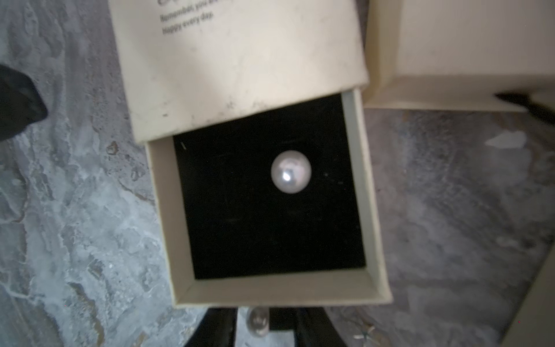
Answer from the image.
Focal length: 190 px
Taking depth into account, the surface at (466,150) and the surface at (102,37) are 192 mm apart.
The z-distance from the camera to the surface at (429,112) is 81 mm.
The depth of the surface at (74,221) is 125 mm.
